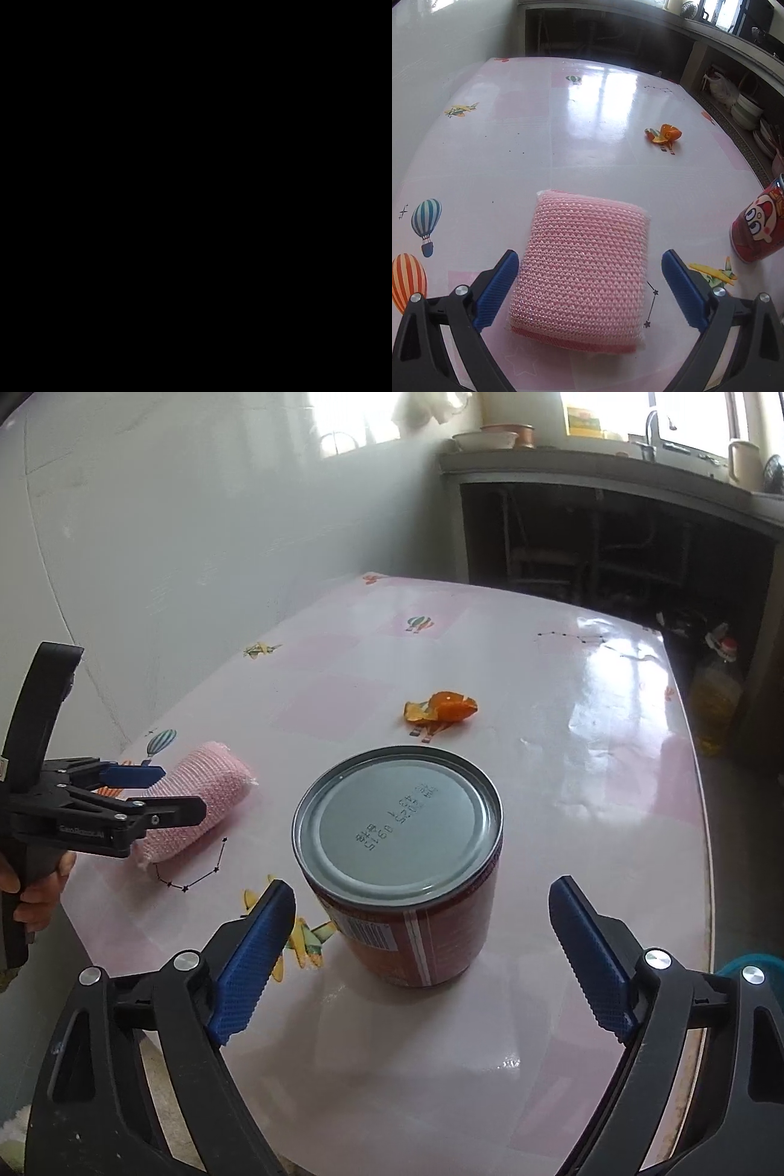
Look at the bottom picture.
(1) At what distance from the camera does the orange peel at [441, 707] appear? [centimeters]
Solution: Around 27.7 cm
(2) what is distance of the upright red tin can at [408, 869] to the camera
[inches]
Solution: Around 4.0 in
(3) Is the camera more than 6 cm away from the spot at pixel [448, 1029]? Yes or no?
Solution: Yes
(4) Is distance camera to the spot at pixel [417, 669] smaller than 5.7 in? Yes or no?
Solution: No
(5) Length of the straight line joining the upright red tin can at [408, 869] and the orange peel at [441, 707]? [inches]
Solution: Around 7.8 in
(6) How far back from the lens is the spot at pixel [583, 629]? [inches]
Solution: Around 14.9 in
